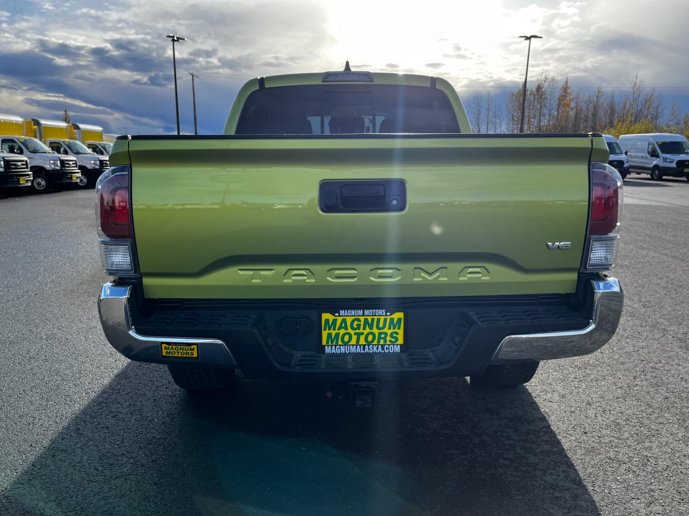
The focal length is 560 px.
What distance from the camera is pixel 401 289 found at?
2.57 metres

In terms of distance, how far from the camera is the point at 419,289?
256cm

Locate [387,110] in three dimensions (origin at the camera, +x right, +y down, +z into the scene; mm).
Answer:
(338, -1169, 4406)

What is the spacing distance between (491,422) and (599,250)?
1194mm

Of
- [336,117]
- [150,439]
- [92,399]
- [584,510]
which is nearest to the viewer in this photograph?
[584,510]

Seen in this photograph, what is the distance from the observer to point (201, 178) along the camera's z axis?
2445 millimetres

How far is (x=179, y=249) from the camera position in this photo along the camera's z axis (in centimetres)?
249

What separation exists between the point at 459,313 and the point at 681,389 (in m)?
2.04

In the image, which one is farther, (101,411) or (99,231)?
(101,411)

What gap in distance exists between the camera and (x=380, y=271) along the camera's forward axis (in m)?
2.54

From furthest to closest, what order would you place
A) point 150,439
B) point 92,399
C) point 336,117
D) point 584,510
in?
1. point 336,117
2. point 92,399
3. point 150,439
4. point 584,510

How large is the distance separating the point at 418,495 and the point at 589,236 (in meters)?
1.40

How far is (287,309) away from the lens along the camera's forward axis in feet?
8.43

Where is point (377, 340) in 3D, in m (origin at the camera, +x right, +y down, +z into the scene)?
(0.15, 0.38, 2.56)

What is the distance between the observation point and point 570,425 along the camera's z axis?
124 inches

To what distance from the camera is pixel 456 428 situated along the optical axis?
3.10 metres

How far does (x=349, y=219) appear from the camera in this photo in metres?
2.47

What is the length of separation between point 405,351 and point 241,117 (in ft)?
8.41

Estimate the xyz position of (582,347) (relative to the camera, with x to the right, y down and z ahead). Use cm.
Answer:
(110, 41, 259)

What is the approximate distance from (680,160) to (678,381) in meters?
28.8

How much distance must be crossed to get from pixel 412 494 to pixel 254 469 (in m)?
0.76

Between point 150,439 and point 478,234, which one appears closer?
point 478,234

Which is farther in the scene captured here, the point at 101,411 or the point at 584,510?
the point at 101,411
